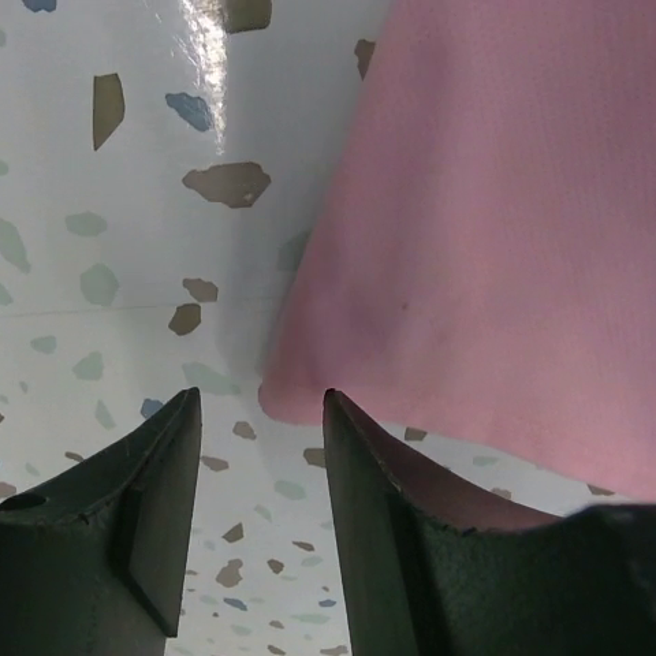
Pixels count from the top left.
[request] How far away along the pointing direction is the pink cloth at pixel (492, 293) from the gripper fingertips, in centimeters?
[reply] 1.7 centimeters
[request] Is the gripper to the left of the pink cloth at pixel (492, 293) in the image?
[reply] Yes
